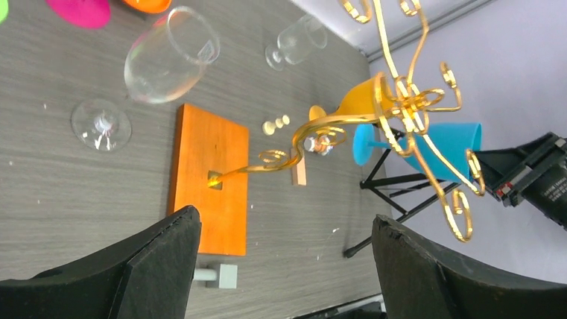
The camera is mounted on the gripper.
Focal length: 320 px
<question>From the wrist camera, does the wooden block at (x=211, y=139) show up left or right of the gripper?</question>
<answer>left</answer>
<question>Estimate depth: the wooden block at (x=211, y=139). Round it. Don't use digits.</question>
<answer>forty-nine centimetres</answer>
